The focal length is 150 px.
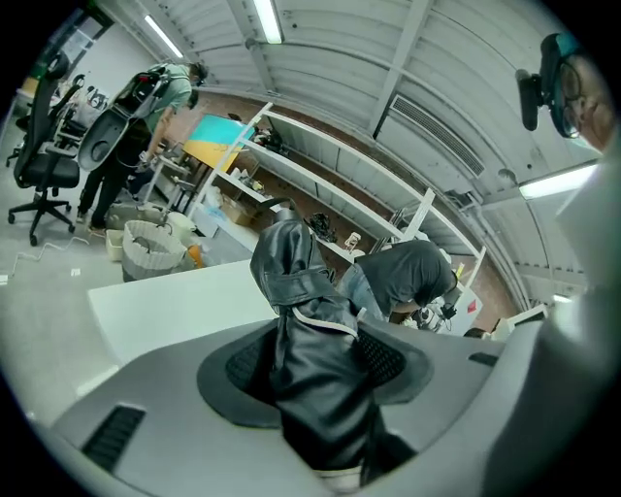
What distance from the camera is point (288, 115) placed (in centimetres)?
185.7

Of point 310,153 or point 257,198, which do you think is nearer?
point 257,198

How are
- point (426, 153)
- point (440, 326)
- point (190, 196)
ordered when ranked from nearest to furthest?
point (440, 326) < point (426, 153) < point (190, 196)

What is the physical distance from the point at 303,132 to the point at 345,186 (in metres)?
0.846

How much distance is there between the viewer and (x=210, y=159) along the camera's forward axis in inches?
58.98

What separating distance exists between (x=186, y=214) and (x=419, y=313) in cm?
312.8

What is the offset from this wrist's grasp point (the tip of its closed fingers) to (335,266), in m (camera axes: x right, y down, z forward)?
(0.279, 0.197, 1.747)

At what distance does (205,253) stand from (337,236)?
1.502 m

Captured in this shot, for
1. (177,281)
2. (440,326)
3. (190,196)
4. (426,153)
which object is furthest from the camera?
(190,196)

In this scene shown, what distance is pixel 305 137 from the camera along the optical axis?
1386 millimetres

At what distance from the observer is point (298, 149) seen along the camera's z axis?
1.774m

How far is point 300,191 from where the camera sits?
1.861m

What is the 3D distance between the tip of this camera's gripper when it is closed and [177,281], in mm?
316

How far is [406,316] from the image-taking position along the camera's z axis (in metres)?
1.710

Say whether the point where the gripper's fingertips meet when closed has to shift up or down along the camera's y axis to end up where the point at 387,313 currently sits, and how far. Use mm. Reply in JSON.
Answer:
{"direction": "down", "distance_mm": 313}

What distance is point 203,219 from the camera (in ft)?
6.034

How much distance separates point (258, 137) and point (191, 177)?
1405 millimetres

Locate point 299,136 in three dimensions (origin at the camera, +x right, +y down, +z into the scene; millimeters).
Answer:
(-153, -1251, 1425)

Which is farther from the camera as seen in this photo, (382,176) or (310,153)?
(310,153)

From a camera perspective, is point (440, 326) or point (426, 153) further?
point (426, 153)

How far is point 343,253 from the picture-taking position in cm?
121.3

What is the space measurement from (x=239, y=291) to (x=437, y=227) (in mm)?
1889

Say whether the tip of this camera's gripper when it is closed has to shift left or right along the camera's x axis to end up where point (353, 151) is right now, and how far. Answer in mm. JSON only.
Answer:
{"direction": "right", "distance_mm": 362}

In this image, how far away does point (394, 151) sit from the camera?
162.2cm

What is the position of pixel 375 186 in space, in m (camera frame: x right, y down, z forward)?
(0.714, -0.692, 1.547)

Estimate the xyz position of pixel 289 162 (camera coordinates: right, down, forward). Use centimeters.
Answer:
(-21.1, -76.7, 121.7)

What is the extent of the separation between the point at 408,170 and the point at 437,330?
1.961 metres
